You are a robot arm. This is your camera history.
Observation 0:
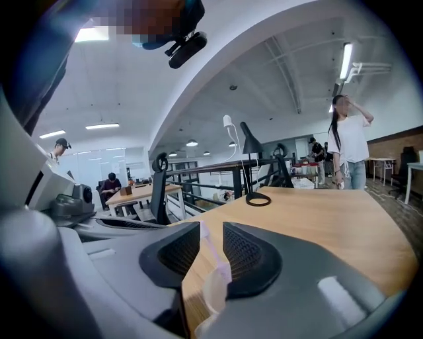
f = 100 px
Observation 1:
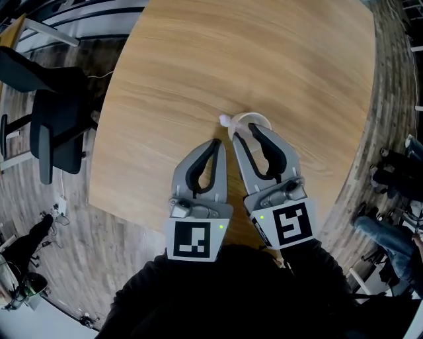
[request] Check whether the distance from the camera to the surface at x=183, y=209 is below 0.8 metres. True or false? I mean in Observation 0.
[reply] False.
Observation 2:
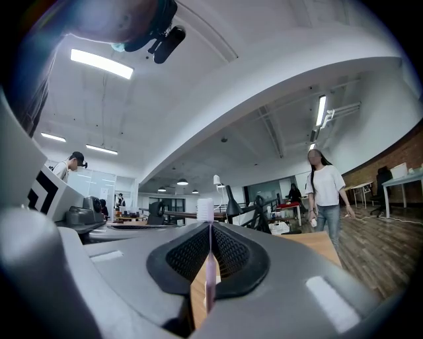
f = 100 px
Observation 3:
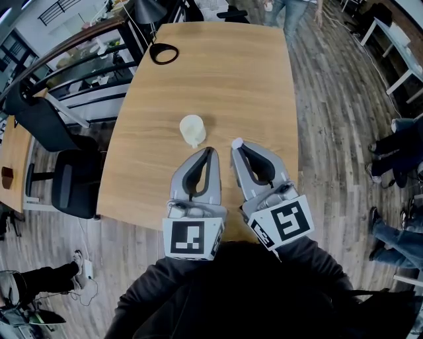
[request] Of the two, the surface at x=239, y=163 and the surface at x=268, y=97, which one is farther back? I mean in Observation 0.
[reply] surface at x=268, y=97
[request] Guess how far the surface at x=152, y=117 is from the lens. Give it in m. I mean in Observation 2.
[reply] 2.60
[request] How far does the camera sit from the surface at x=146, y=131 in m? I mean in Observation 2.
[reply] 3.11
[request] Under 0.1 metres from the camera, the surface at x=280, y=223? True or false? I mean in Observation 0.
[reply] False.
